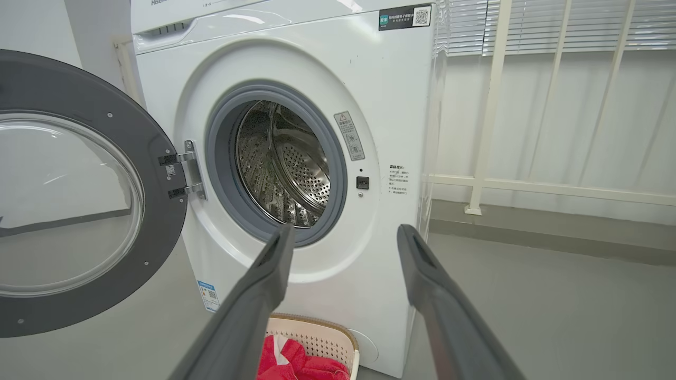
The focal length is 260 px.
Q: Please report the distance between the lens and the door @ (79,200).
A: 0.416 m
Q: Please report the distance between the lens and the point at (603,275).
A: 0.831 m
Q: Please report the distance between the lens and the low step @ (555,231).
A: 1.006 m
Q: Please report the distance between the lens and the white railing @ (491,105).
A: 0.959 m
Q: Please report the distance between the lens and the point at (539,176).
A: 1.074 m
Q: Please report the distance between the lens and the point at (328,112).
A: 0.419 m
